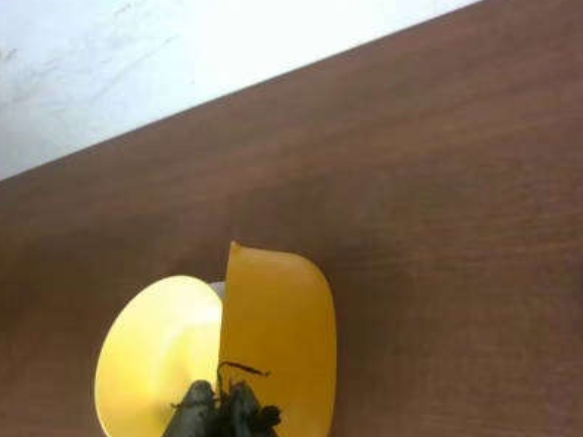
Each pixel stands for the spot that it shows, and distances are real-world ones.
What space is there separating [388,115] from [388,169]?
5.6cm

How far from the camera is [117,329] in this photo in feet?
1.128

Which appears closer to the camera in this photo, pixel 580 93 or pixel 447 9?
pixel 580 93

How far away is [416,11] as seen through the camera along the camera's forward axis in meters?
0.459

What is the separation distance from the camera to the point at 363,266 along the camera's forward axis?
36.9 cm

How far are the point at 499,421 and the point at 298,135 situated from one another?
0.975ft

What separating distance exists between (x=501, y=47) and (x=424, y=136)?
0.093m

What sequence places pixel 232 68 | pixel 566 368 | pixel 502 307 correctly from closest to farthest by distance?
pixel 566 368, pixel 502 307, pixel 232 68

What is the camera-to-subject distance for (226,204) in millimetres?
479

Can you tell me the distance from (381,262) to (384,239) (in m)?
0.018

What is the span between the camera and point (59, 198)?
0.669 m

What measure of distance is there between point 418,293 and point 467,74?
0.626 feet

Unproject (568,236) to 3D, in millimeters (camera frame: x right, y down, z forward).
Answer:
(165, 11, 312)

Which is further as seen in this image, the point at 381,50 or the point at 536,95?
the point at 381,50

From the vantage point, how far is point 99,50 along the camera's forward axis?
1.740ft

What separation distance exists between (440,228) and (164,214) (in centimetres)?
29.7

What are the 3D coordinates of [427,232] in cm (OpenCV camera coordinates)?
(9.5, 1.0, 35.8)

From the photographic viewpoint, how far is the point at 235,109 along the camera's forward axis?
55.1 centimetres

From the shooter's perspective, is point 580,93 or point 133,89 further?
point 133,89

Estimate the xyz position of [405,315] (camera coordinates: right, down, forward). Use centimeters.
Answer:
(7.5, 6.6, 33.5)

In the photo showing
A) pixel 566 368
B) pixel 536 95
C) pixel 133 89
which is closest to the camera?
pixel 566 368

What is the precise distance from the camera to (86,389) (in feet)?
1.473

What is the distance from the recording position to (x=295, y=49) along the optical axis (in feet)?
1.671
